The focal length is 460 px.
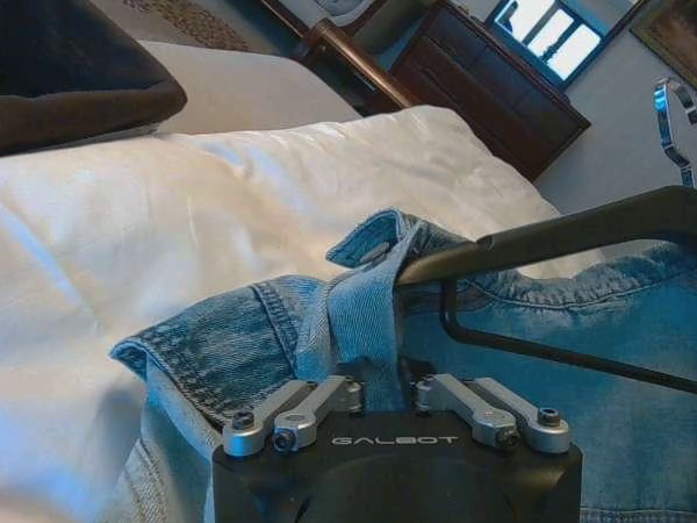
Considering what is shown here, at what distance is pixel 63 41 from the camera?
444 mm

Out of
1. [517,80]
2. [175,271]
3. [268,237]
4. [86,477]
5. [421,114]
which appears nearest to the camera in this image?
[86,477]

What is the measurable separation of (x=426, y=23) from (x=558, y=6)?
0.859m

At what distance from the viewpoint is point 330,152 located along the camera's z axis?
1.954 feet

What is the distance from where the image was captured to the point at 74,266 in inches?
10.26

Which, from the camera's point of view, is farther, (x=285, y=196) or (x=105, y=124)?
(x=285, y=196)

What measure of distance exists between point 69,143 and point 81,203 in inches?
2.88

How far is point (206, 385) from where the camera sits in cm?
21.2

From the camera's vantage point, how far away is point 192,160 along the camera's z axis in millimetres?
406

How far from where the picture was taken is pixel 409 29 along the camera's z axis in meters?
2.945

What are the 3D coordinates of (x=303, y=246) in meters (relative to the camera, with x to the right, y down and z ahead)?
(-0.044, -0.015, 0.459)

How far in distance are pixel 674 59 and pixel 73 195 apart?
11.285ft

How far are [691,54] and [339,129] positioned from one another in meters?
3.019

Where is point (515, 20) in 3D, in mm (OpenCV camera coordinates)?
(1072, -1551, 2918)

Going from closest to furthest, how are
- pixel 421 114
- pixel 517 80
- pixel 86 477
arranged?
1. pixel 86 477
2. pixel 421 114
3. pixel 517 80

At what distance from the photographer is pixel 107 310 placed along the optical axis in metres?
0.260

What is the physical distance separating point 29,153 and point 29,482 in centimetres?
21.0

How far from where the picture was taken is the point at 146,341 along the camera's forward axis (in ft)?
0.680

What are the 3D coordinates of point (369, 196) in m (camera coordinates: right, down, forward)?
(0.028, -0.083, 0.592)

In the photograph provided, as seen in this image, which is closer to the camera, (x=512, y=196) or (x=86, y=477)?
(x=86, y=477)

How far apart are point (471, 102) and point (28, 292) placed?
287.0 cm

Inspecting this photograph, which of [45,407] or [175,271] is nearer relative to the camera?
[45,407]

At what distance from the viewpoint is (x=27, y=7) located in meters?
0.443
